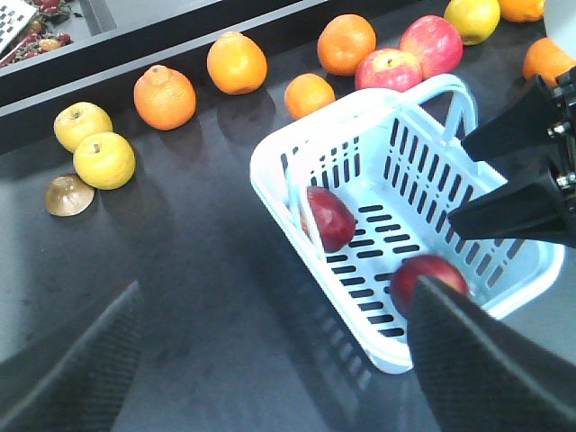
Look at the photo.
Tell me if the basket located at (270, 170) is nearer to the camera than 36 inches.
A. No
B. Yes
B. Yes
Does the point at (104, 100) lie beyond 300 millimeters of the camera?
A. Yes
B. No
A. Yes
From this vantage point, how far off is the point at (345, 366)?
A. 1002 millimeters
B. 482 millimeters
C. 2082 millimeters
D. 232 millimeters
B. 482 millimeters
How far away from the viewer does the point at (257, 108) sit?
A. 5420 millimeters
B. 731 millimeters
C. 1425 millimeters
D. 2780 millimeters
B. 731 millimeters
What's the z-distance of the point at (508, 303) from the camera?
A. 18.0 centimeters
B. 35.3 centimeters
B. 35.3 centimeters
